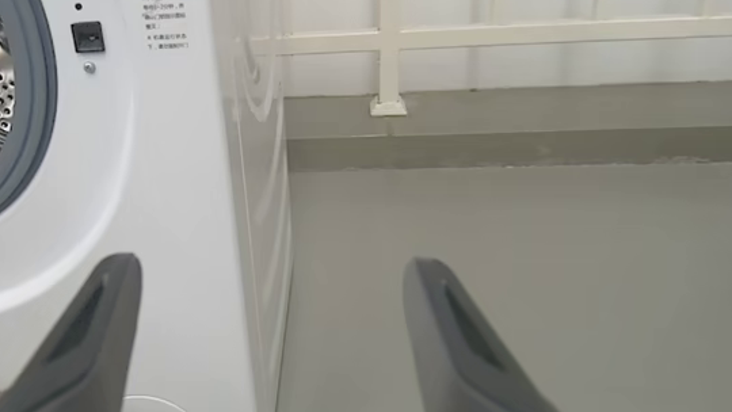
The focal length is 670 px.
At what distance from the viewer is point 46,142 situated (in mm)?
472

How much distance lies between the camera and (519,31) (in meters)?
1.224

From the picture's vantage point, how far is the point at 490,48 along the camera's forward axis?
53.79 inches

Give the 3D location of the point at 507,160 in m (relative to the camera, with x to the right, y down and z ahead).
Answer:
(0.249, -0.084, 1.280)

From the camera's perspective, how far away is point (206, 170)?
1.520 ft

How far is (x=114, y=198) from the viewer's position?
1.560 feet

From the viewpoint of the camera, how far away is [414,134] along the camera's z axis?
1.231 meters

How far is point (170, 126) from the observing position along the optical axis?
0.446 meters

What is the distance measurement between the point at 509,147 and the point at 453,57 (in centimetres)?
22.7

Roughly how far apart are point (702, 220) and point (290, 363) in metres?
0.687

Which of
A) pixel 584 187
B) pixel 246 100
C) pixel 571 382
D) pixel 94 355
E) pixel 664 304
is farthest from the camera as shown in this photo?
pixel 584 187

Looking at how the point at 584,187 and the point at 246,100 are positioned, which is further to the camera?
the point at 584,187

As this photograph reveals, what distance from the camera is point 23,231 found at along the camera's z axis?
0.508m

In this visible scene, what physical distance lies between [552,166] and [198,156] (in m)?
0.947

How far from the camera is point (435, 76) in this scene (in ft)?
4.520

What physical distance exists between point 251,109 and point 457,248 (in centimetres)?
55.0

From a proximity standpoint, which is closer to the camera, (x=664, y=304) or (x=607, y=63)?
(x=664, y=304)

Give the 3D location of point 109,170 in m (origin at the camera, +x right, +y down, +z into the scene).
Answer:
(-0.190, -0.026, 0.477)

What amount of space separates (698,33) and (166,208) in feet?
3.533

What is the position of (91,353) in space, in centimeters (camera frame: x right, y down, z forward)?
(-3.3, 1.8, 7.9)

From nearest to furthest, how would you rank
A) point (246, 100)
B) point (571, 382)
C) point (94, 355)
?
1. point (94, 355)
2. point (246, 100)
3. point (571, 382)

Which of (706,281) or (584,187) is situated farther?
(584,187)

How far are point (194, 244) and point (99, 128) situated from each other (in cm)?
11.1
